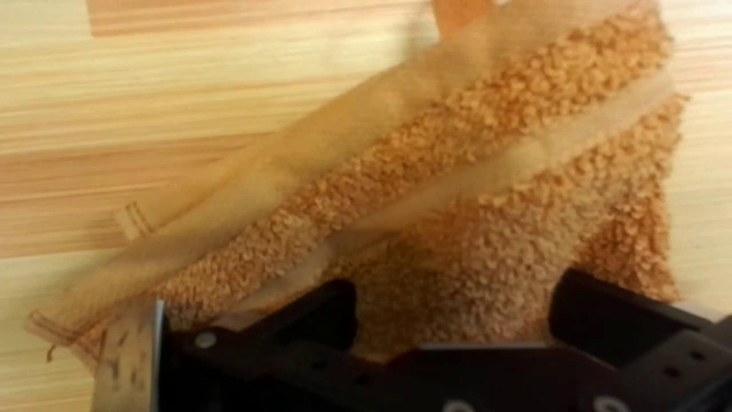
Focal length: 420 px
estimated depth of the point at (296, 58) (millimeters): 125
the point at (591, 319) z-depth (millimeters): 123
camera-to-point at (50, 77) distance (millimeters): 121
the point at (404, 169) observed depth (millimeters): 124
the point at (439, 230) depth from viewpoint (millimeters): 129
the point at (128, 207) depth value (millimeters): 127
the point at (636, 341) z distance from camera (millimeters): 112
